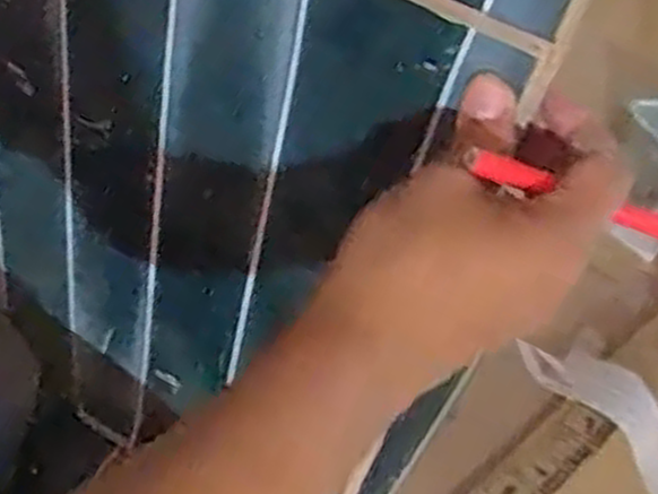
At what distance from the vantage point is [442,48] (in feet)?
1.18

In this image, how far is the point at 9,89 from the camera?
20.52 inches

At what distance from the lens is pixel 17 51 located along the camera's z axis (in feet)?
1.61

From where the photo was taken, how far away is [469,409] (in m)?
0.85

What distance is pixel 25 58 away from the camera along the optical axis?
494mm

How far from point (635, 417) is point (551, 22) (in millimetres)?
550

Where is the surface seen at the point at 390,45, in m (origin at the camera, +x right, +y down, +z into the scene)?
(0.026, -0.085, 0.370)

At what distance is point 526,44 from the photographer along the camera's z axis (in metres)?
0.34

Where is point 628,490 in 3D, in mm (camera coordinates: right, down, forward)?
(242, 194, 799)

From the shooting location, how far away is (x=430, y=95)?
379mm

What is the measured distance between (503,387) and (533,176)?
553mm

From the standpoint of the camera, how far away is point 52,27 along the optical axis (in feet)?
1.52

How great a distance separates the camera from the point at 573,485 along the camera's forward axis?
79.6 cm

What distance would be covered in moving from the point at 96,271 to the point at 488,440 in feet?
1.30

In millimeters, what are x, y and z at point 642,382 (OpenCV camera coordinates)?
(272, 114, 842)
